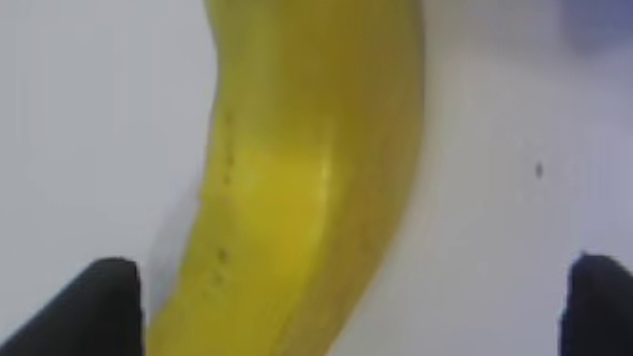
- What translation, sideways and vertical only, points the jaws at the banana at <285, 131> (cm)?
- 1.1 centimetres left and 0.8 centimetres up should do it.
- Along the gripper's pointing direction, would the banana at <285, 131> lie beyond a 5.5 centimetres advance?
- No
